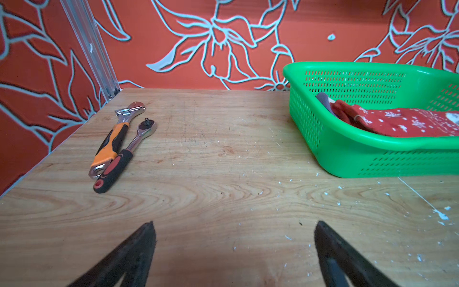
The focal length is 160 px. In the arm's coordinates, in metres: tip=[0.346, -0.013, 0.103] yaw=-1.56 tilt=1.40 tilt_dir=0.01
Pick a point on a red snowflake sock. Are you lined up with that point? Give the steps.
Red snowflake sock: pixel (407, 122)
Where the gripper would land, going straight down: (229, 280)
Error right in the image ≈ 0.253 m
Error up in the image ≈ 0.150 m
Image right, in the arm's axes = (cos(yaw), sin(yaw)) = (cos(-1.56), sin(-1.56)) = (0.011, -1.000)
Image up, in the arm's axes = (-sin(yaw), cos(yaw)) = (1.000, 0.011)
Move = error right · image right + error up · image up = 0.253 · (0.011, -1.000) + 0.150 · (1.000, 0.011) = (0.153, -0.251) m
Target = tip + move = (0.346, -0.013) + (0.153, -0.251) = (0.499, -0.264) m
Length of the move = √(0.153² + (-0.251)²) = 0.294 m
Lined up (within 0.02 m)? 0.294 ≥ 0.02, so no
